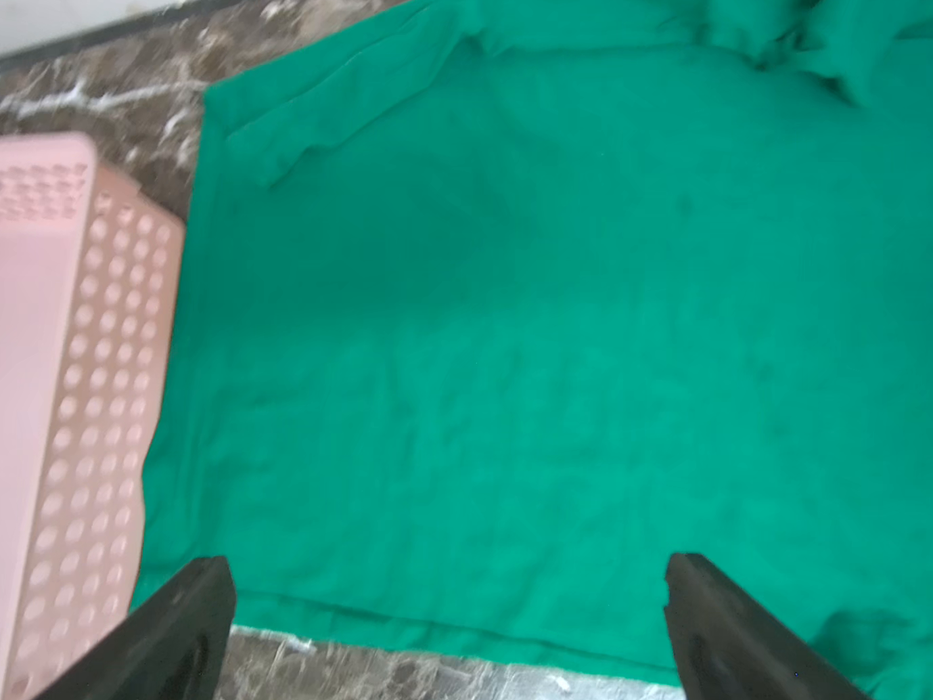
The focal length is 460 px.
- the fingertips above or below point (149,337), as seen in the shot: below
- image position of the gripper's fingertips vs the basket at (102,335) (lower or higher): lower
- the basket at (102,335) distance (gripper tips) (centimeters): 24.6
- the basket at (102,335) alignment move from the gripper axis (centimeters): 18.7 to the left, 3.1 down
